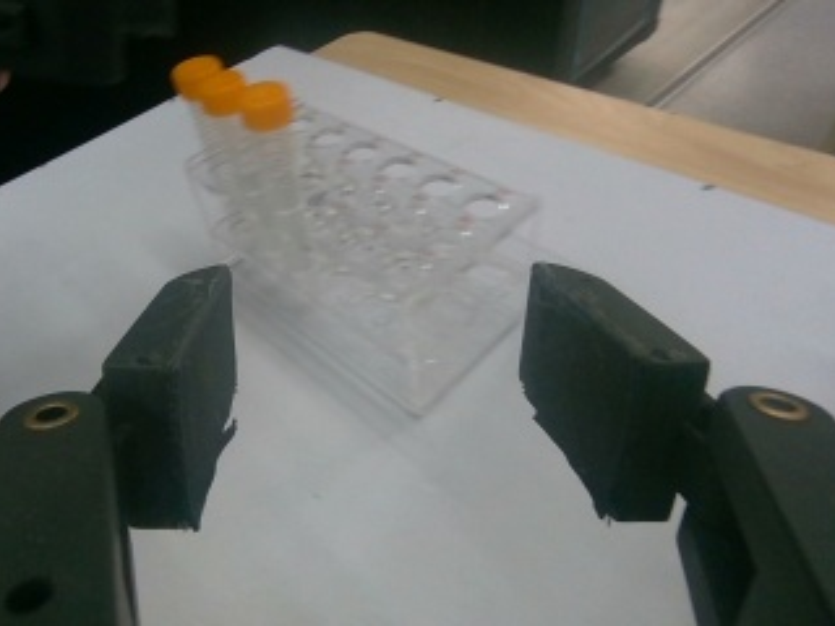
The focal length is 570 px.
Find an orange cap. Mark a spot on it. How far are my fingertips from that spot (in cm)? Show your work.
Where the fingertips would meet: pixel (383, 345), depth ≈ 11.2 cm
Orange cap: pixel (264, 100), depth ≈ 21.5 cm
Forward = object depth - fingertip depth = 21.5 - 11.2 = 10.3 cm
Right of the fingertips ≈ -3.7 cm
Down from the fingertips ≈ -8.7 cm
Distance = √(forward² + right² + down²) = √(10.3² + (-3.7)² + (-8.7)²) = 14.0 cm
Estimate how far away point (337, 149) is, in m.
0.278
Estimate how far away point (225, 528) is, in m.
0.230
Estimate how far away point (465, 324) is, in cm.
27.9
